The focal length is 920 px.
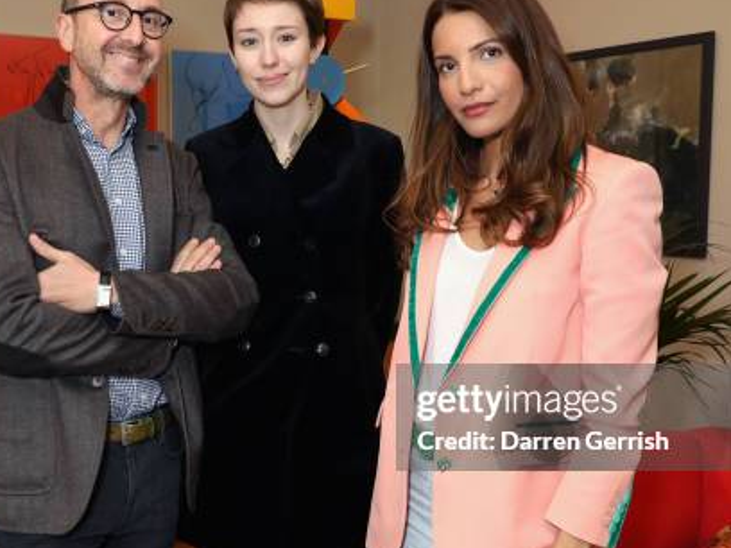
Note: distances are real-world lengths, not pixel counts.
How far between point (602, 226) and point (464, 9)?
38 centimetres

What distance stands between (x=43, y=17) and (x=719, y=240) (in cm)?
288

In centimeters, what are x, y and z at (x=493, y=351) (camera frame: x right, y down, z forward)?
(18, 11, 128)

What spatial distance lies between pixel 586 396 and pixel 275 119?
2.70 ft

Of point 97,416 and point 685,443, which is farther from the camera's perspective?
point 685,443

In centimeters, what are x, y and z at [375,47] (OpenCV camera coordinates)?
(5, -120, 490)

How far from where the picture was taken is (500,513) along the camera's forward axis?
1261 millimetres

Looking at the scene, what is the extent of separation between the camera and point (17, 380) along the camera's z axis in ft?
4.64

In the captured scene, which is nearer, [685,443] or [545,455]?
[545,455]

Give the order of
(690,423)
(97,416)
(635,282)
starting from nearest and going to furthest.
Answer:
(635,282), (97,416), (690,423)

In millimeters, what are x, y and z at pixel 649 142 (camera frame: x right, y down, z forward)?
(1016, -472, 3398)

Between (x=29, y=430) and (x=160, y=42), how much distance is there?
0.71 m

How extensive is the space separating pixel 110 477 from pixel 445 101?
2.64ft

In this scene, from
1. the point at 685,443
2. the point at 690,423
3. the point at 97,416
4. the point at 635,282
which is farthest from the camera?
the point at 690,423

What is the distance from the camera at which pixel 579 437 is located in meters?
1.24

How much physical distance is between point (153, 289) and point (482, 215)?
533 millimetres

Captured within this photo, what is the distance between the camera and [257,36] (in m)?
1.64

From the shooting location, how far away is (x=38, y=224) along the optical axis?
4.71ft

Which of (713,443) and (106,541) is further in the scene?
(713,443)

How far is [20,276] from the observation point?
4.50ft

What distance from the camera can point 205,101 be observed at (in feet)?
14.1

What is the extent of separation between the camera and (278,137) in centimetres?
175

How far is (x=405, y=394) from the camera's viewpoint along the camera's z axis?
55.4 inches
